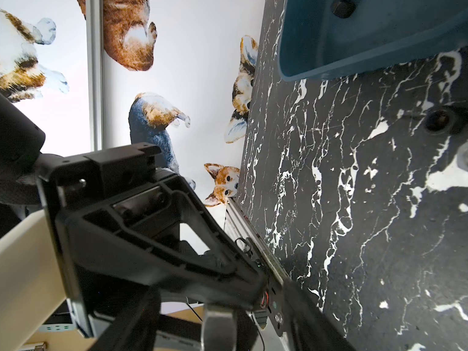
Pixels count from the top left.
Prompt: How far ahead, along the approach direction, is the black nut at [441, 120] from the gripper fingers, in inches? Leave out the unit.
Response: 4.0

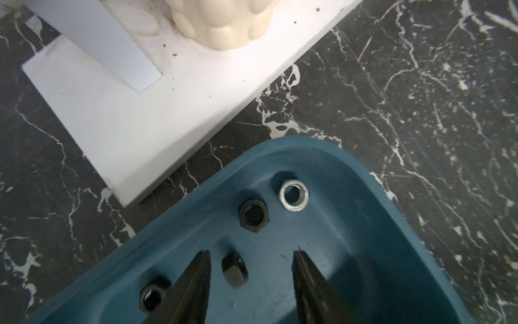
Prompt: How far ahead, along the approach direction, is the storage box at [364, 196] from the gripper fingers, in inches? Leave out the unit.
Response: 0.8

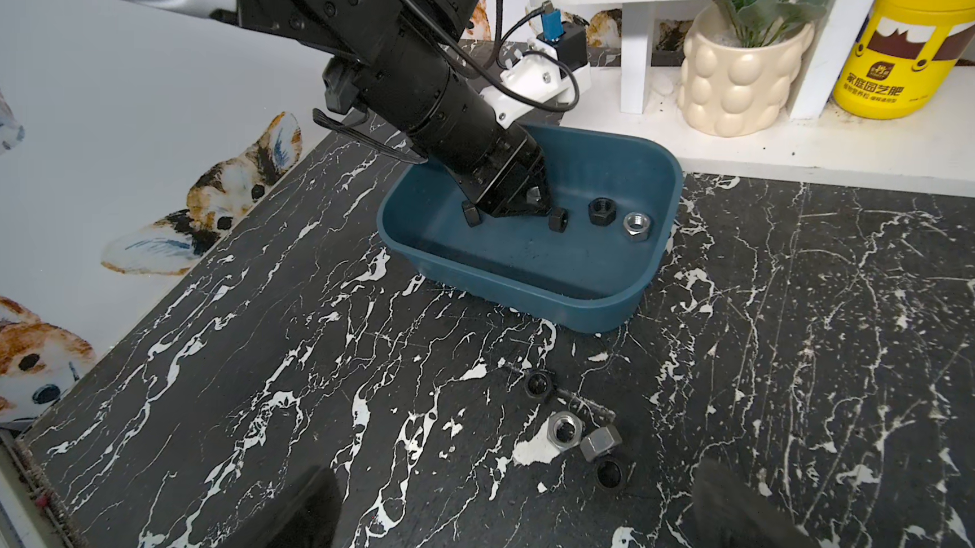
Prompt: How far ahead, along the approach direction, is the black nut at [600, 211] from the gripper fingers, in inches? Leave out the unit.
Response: 11.5

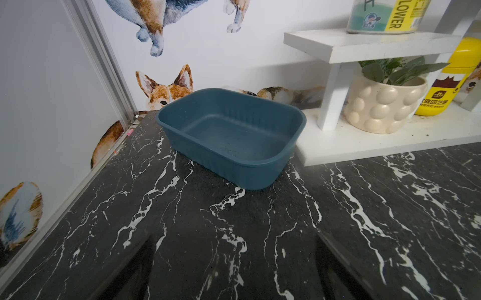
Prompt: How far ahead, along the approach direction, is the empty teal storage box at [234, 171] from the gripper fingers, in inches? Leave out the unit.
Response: 5.0

